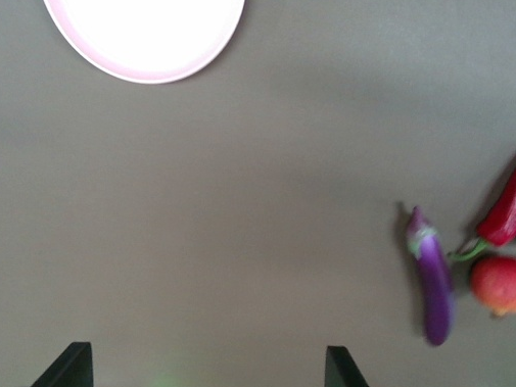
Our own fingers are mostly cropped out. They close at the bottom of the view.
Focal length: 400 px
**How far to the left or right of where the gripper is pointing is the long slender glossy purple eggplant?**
The lateral move that lines the hand up with the long slender glossy purple eggplant is 25.8 centimeters to the right.

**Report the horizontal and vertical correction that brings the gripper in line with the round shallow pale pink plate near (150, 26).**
The lateral and vertical move bringing the gripper in line with the round shallow pale pink plate is 7.7 centimeters to the left and 24.0 centimeters up.

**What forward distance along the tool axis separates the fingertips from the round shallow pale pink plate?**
The fingertips would draw even with the round shallow pale pink plate after a forward move of 26.6 centimeters.

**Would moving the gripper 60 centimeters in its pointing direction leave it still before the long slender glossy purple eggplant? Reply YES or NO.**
NO.

